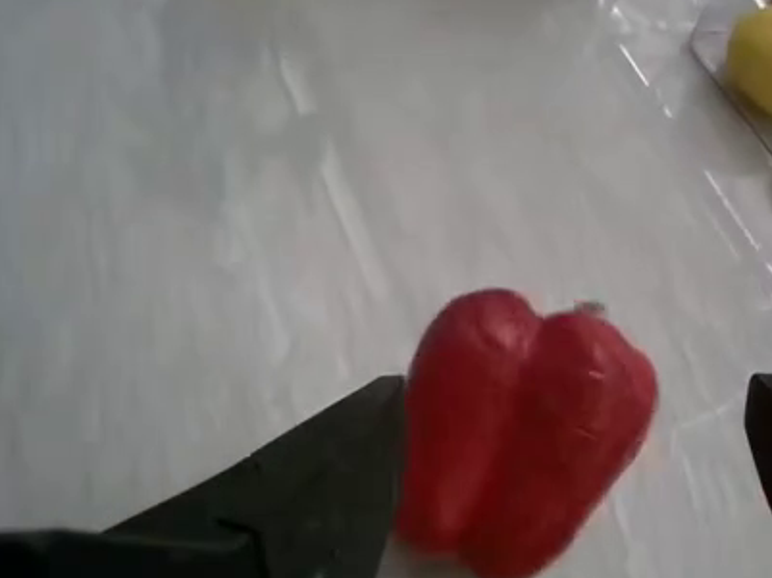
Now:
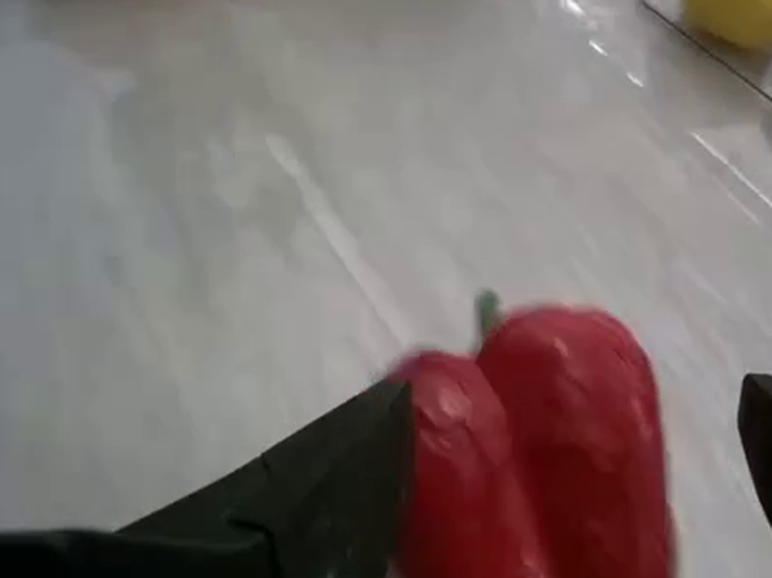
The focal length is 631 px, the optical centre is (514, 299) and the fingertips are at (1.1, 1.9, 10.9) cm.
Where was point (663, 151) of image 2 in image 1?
[676, 183]
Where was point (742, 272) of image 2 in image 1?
[721, 302]
